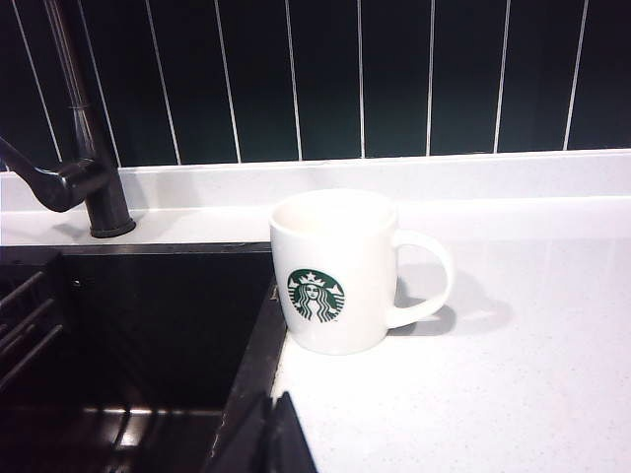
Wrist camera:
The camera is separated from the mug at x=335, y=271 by 27.1cm.
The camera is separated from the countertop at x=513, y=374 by 27.7cm.
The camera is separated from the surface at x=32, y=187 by 42.7cm.
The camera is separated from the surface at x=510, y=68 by 49.1cm.
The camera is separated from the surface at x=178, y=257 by 44.8cm.
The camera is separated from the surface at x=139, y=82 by 53.3cm.
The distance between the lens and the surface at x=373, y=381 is 27.8cm.
